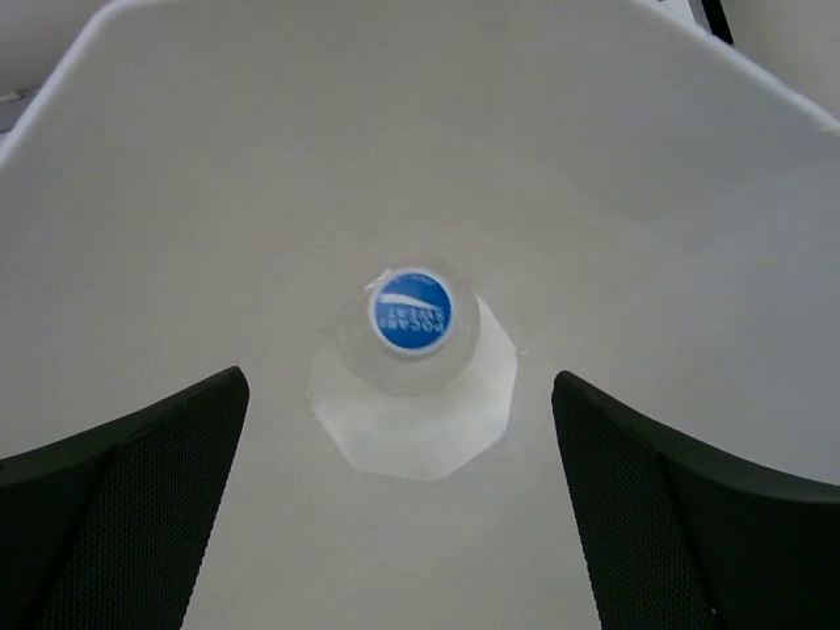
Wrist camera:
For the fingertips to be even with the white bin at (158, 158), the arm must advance 3.7 centimeters.
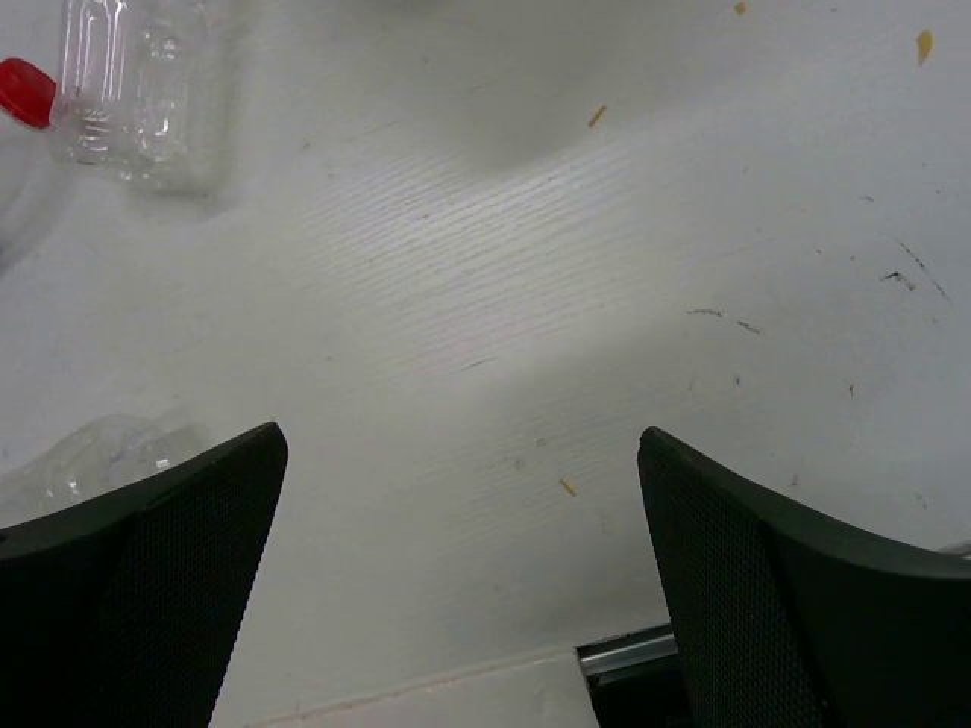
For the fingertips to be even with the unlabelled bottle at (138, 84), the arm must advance 24.8 centimeters.
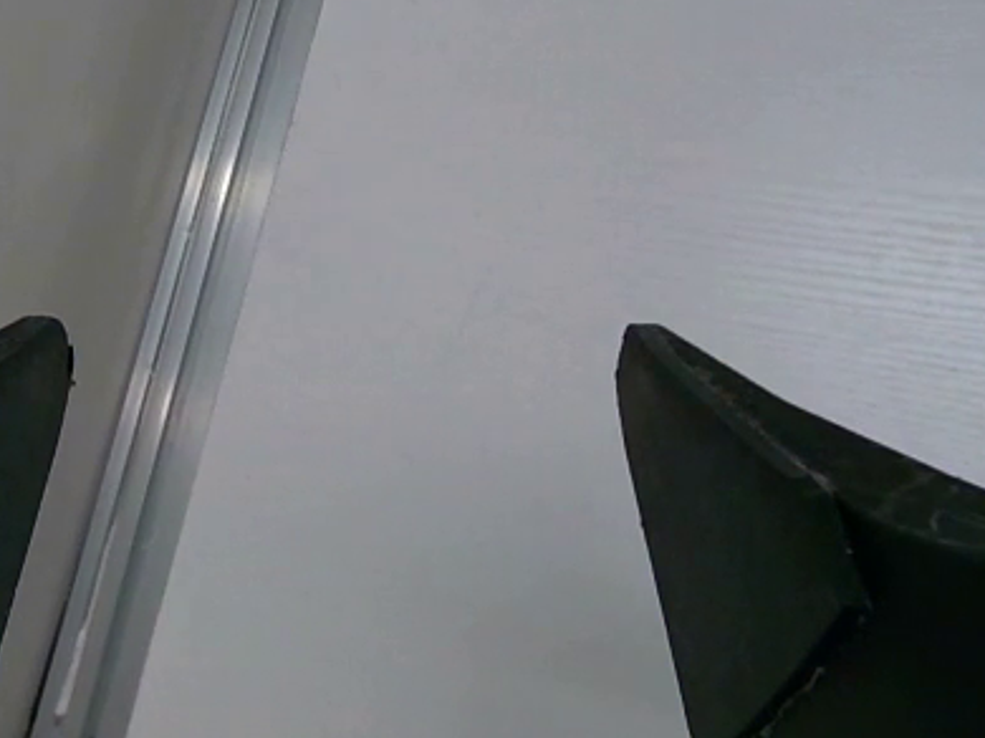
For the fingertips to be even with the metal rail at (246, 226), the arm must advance 21.2 centimeters.
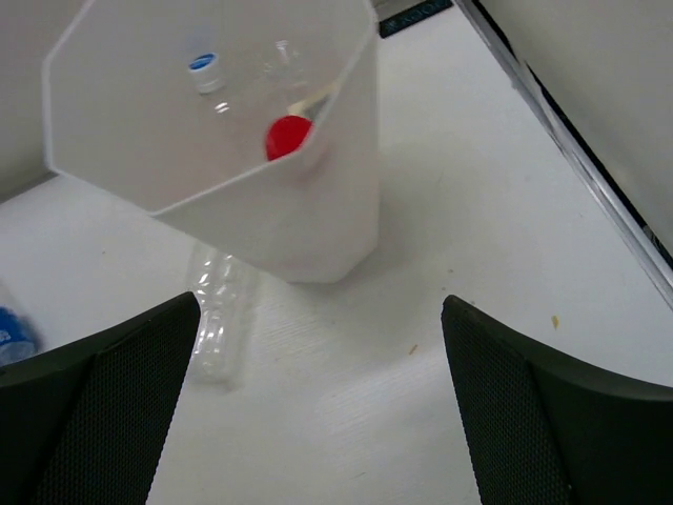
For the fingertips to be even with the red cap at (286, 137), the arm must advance 11.5 centimeters.
